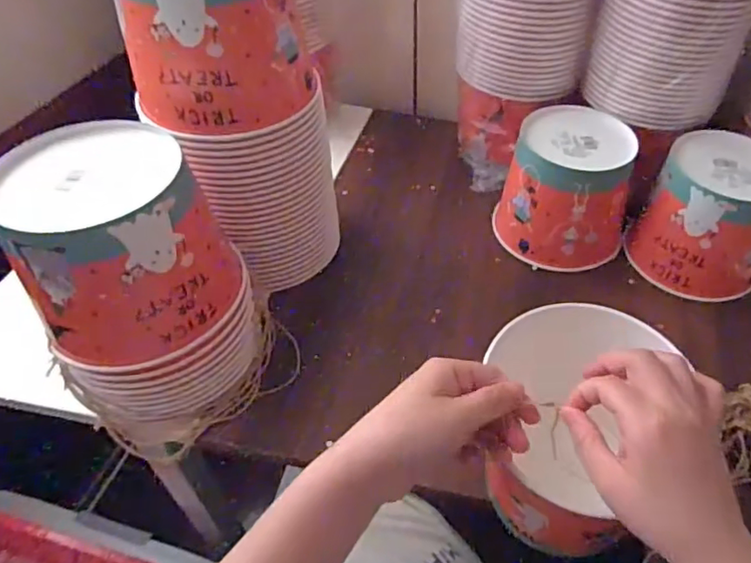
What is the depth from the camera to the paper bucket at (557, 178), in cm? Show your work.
Edges: (582, 106), (551, 271)
Real span across the view ~ 19.9 cm
Span in the image = sqrt((582 - 551)**2 + (271 - 106)**2) = 168 px
Focal length ~ 570 px
Depth = focal length * real span / span in the image = 570 * 19.9 / 168 = 67.5 cm
